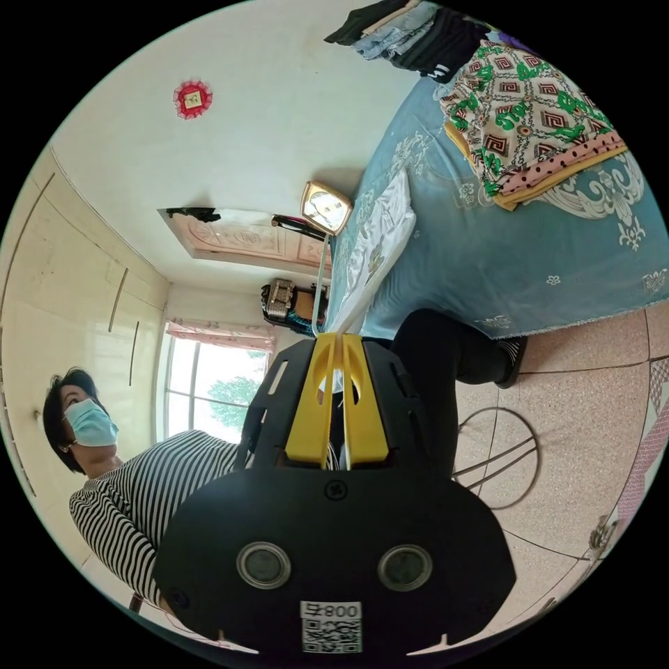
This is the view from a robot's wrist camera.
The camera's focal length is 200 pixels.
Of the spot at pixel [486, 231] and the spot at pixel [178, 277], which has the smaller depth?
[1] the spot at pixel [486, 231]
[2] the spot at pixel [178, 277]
[1] the spot at pixel [486, 231]
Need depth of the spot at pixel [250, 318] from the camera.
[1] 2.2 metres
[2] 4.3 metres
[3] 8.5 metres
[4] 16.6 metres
[2] 4.3 metres
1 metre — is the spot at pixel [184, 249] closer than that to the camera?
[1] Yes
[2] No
[2] No
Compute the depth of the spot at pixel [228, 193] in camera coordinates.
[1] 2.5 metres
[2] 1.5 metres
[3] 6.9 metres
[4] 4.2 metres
[2] 1.5 metres
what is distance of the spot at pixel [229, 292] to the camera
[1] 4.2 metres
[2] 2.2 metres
[1] 4.2 metres
